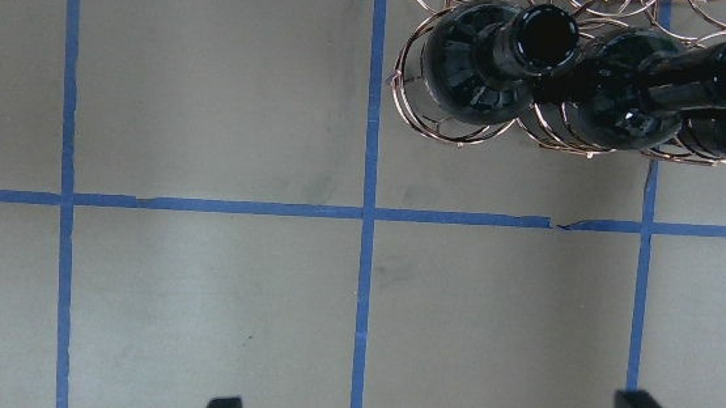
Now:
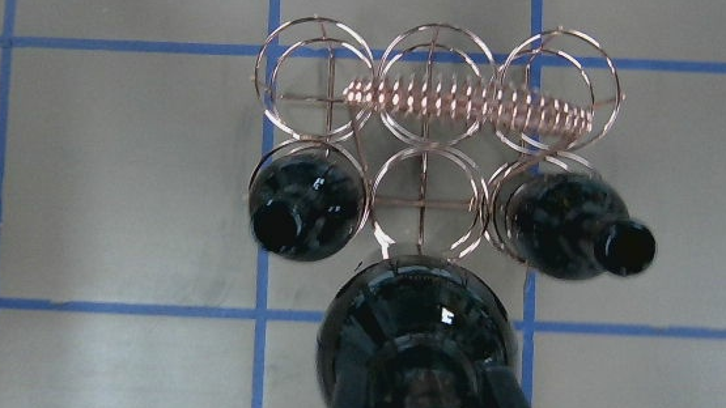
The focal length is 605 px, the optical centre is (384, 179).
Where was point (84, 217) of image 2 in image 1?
[171, 104]
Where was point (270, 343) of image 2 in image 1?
[378, 244]
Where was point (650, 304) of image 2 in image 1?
out of view
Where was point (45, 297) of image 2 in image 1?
[128, 193]
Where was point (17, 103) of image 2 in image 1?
out of view
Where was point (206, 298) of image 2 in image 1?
[309, 196]
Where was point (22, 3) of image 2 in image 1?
out of view
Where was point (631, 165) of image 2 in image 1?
out of view
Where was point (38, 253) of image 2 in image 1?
[119, 143]
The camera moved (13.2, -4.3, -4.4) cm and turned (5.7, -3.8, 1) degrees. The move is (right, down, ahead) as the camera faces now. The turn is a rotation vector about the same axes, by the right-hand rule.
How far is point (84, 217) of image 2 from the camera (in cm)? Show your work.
Match in image 1: (171, 104)
Lens distortion: small
Corrected for the turn = (171, 104) rotated by (-5.7, 3.8, -1) degrees = (216, 169)
Shift in x = 216 − 84 = 132 px
Pixels from centre = 216 − 384 = -168 px
Depth = (focal length × move right − pixels from centre × move ahead) ÷ shift = (605 × 13.2 − (-168) × (-4.4)) ÷ 132 = (7986 − 739.2) ÷ 132 = 7246.8 ÷ 132 = 54.9 cm
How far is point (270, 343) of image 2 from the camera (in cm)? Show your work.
Match in image 1: (378, 244)
Lens distortion: small
Corrected for the turn = (378, 244) rotated by (-5.7, 3.8, -1) degrees = (420, 306)
Shift in x = 420 − 270 = 150 px
Pixels from centre = 420 − 384 = 36 px
Depth = (focal length × move right − pixels from centre × move ahead) ÷ shift = (605 × 13.2 − 36 × (-4.4)) ÷ 150 = (7986 − (-158.4)) ÷ 150 = 8144.4 ÷ 150 = 54.3 cm
